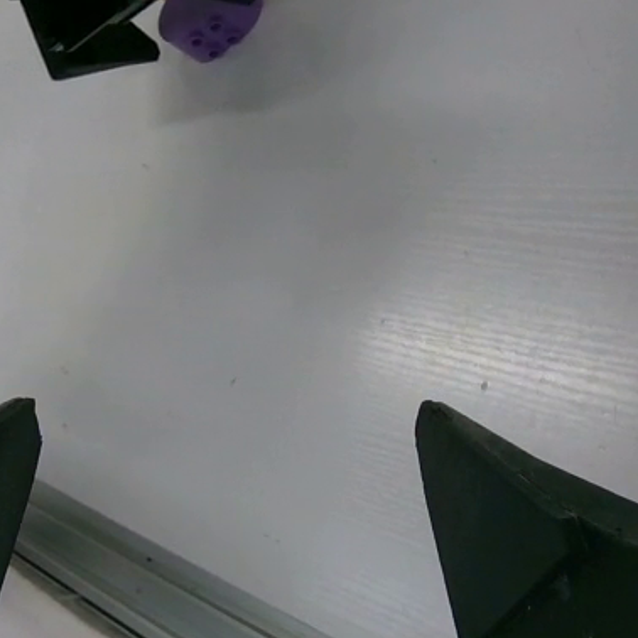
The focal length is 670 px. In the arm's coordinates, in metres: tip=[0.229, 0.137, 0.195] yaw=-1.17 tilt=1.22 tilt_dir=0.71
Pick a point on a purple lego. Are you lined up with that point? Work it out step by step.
Purple lego: pixel (200, 26)
Spot straight below the gripper: (508, 449)
Error right in the picture ≈ -0.150 m
Error up in the picture ≈ 0.259 m
Picture right, in the arm's axes = (cos(yaw), sin(yaw)) = (cos(-1.17), sin(-1.17)) = (0.390, -0.921)
Picture up, in the arm's axes = (-sin(yaw), cos(yaw)) = (0.921, 0.390)
Move = error right · picture right + error up · picture up = -0.150 · (0.390, -0.921) + 0.259 · (0.921, 0.390) = (0.180, 0.239) m
New position = tip + move = (0.229, 0.137) + (0.180, 0.239) = (0.409, 0.376) m
Distance to move = √(0.180² + 0.239²) = 0.299 m
Lined up (within 0.02 m)? 0.299 ≥ 0.02, so no
